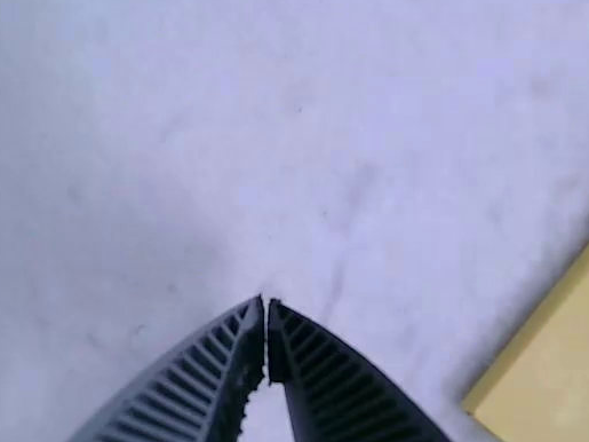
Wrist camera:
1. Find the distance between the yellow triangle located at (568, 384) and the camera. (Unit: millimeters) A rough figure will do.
Around 151mm
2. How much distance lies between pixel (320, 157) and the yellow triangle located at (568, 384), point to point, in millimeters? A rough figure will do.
Around 98mm
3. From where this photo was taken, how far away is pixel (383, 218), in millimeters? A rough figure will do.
Around 157mm
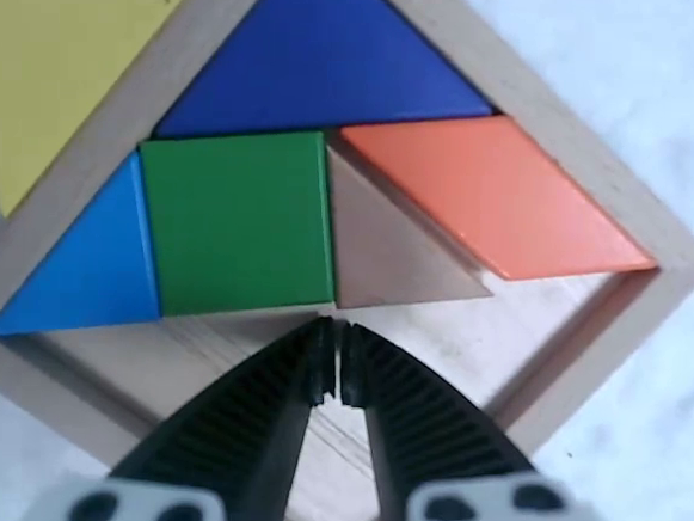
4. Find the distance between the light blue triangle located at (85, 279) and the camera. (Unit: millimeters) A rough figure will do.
Around 110mm
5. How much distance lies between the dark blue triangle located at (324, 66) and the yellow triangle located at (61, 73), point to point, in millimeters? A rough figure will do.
Around 50mm
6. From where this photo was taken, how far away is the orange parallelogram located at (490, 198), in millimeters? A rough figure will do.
Around 113mm
